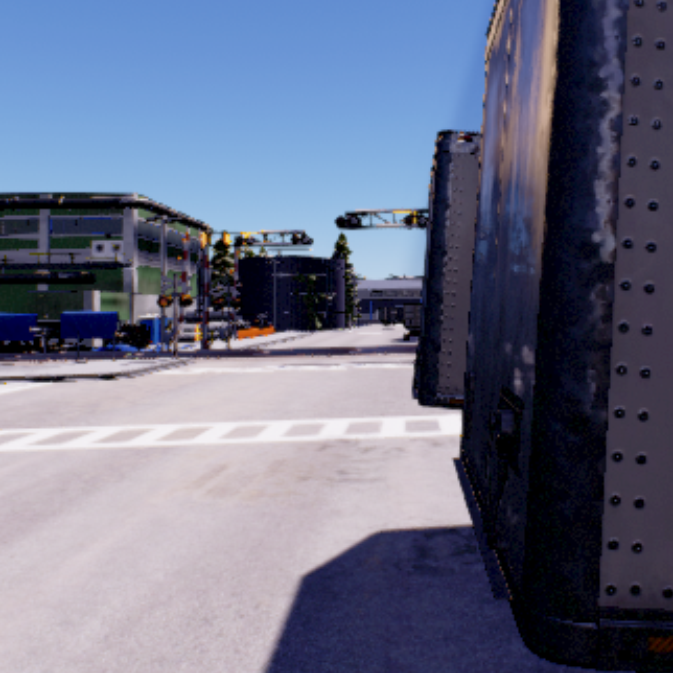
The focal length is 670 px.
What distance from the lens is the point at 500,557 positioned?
2.45 metres

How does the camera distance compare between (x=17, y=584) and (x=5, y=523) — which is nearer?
(x=17, y=584)

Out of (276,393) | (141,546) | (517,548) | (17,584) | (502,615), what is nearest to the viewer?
(517,548)

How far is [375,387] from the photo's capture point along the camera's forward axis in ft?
82.7

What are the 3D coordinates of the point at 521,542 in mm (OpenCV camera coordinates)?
(586, 633, 2094)

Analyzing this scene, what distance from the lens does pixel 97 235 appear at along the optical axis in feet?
229

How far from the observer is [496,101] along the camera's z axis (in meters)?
3.52

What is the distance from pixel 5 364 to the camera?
145 feet

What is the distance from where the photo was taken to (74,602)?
24.2 feet

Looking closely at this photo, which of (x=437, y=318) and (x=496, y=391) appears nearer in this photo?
(x=496, y=391)

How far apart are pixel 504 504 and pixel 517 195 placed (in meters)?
1.19

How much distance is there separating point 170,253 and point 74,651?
7648 centimetres

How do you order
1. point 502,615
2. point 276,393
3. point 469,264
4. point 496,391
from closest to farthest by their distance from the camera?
point 496,391
point 502,615
point 469,264
point 276,393

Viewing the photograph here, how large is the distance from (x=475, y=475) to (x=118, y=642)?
4.31 metres

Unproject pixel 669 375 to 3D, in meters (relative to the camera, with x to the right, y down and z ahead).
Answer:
(0.95, 0.11, 1.79)

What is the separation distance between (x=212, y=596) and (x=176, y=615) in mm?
440

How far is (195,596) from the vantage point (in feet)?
23.8

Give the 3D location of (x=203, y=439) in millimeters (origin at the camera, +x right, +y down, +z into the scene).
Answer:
(-2802, 2214, 16093)

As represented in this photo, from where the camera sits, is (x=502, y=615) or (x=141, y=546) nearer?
(x=502, y=615)

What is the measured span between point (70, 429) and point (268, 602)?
43.0ft

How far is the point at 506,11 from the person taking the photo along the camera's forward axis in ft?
10.8

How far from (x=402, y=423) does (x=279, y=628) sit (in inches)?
424

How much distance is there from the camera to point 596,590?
183cm
